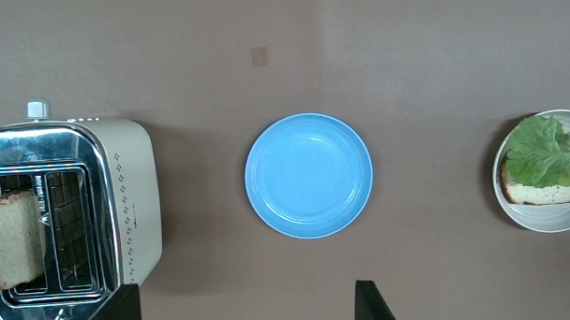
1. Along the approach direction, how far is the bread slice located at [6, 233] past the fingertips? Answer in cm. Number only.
21.7
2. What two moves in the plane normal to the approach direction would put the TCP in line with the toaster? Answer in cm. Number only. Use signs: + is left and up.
(19.5, 2.5)
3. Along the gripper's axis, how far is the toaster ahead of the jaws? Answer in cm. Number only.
23.8
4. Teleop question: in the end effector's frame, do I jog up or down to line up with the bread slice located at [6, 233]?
down
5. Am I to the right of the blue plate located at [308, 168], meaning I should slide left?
No.
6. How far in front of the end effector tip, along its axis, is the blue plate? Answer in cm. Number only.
41.8
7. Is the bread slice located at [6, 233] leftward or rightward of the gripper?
left
